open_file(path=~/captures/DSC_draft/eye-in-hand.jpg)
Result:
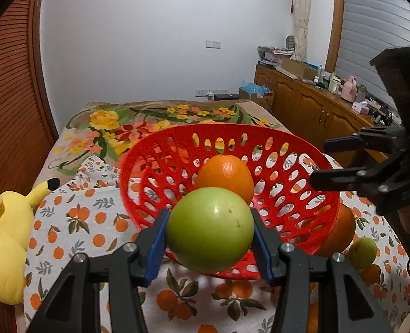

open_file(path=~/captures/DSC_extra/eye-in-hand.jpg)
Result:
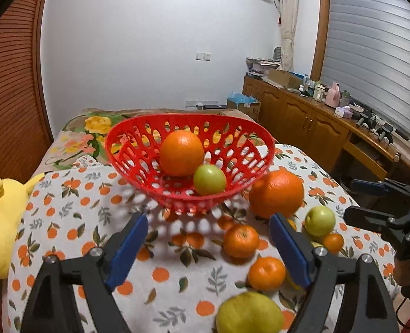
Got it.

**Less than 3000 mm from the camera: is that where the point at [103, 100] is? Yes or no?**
yes

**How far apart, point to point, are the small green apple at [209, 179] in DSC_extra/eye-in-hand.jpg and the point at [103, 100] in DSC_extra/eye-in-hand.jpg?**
about 2055 mm

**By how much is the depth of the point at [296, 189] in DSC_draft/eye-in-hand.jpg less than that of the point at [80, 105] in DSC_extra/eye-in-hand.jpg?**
1334 mm

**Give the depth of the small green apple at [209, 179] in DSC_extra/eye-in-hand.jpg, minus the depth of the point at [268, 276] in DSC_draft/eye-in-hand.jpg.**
170 mm

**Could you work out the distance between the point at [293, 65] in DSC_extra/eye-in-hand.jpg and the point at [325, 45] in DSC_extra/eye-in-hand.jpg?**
about 524 mm

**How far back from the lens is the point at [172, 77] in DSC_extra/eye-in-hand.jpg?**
about 1858 mm

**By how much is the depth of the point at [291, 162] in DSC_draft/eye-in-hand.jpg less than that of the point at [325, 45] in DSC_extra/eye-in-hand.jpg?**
898 mm

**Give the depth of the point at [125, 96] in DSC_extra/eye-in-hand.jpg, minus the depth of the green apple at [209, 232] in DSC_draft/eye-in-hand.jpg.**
1728 mm

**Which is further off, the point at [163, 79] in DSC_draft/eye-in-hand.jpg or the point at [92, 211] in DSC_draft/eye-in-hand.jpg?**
the point at [163, 79] in DSC_draft/eye-in-hand.jpg

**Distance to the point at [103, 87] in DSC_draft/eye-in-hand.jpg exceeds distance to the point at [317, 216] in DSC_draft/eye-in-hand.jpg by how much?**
about 1426 mm

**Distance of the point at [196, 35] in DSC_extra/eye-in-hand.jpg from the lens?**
about 1607 mm

